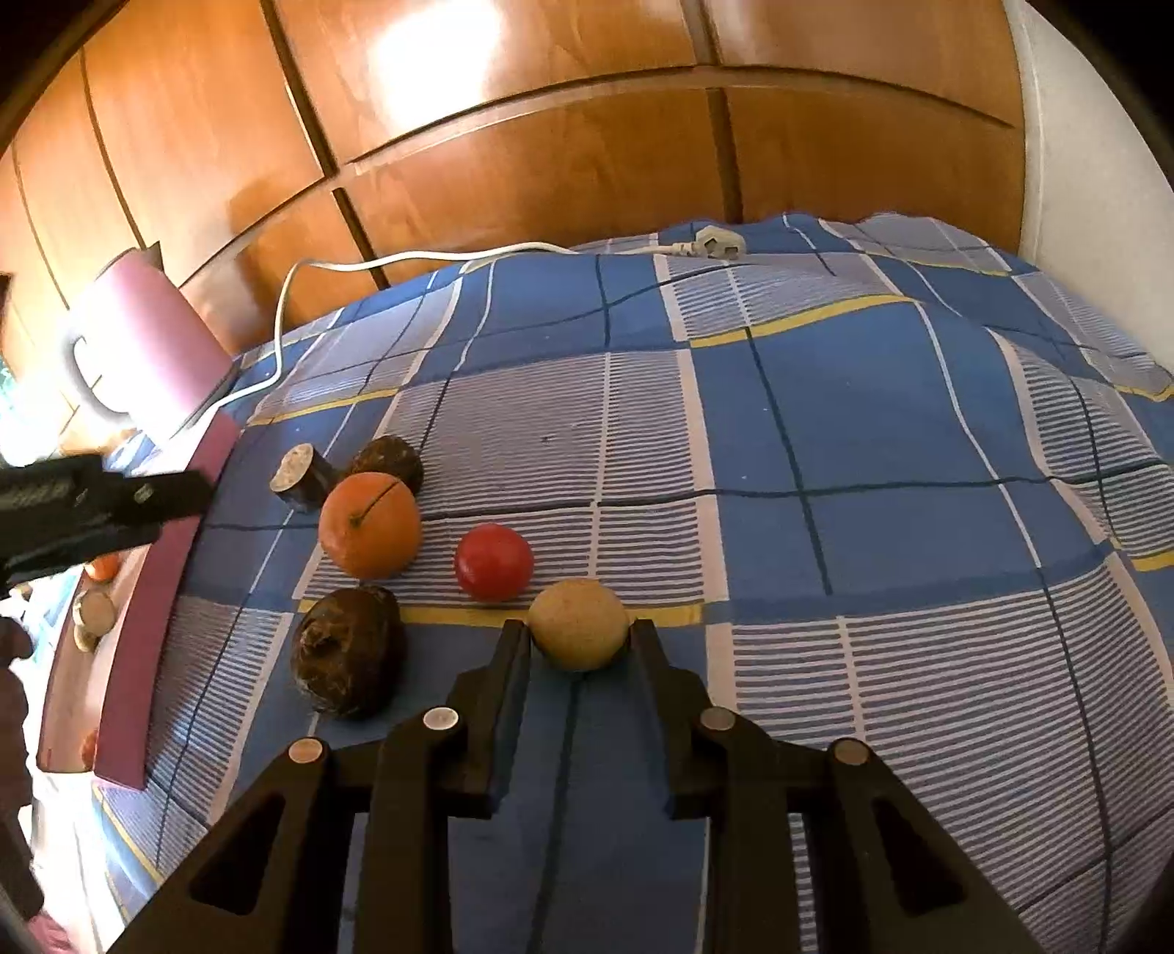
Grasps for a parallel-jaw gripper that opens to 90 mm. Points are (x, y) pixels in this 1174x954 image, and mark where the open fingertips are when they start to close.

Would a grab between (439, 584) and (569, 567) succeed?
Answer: Yes

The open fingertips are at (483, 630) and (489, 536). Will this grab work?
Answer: Yes

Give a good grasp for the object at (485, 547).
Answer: [[442, 615], [561, 540]]

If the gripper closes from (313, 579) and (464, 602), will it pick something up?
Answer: No

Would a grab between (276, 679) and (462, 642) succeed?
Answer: Yes

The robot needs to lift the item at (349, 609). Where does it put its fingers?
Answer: [[285, 727], [440, 575]]

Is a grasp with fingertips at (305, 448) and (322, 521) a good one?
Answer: Yes

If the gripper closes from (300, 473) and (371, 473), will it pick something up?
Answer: No

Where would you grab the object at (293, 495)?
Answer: [[273, 522], [343, 451]]

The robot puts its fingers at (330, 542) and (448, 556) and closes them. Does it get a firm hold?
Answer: Yes

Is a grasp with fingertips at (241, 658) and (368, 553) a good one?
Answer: No

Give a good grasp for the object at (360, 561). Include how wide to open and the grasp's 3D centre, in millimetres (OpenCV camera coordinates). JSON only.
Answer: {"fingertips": [[328, 595], [443, 493]], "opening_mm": 63, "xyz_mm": [-75, 12, 166]}

